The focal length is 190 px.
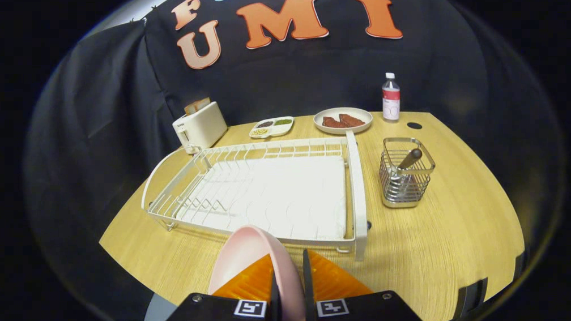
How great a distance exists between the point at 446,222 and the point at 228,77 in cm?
97.6

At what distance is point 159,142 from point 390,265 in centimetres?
117.5

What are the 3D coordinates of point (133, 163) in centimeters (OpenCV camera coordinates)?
(-83.3, -0.5, 76.3)

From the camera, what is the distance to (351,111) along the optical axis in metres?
0.62

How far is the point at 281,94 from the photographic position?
0.78 metres

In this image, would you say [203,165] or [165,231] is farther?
[203,165]

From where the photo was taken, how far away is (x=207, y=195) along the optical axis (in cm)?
40.3

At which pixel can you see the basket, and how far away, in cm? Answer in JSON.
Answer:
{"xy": [405, 183], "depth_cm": 23.0}

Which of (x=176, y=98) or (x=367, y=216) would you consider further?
(x=176, y=98)

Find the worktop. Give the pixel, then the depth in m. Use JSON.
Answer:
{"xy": [433, 237], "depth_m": 0.187}

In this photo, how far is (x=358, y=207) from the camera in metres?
0.17

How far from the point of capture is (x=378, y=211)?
0.27m

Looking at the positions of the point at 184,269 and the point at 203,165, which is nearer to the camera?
the point at 184,269

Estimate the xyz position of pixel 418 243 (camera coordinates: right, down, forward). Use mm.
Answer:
(193, 132, 189)

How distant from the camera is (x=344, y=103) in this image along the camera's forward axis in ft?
2.36

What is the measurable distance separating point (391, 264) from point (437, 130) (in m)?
0.51

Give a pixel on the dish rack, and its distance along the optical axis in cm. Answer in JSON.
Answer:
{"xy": [263, 192], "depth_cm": 36.7}

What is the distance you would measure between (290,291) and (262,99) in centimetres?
85.1

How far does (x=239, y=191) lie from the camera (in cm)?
38.6

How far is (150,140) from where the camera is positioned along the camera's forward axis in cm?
85.3

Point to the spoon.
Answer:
(409, 161)
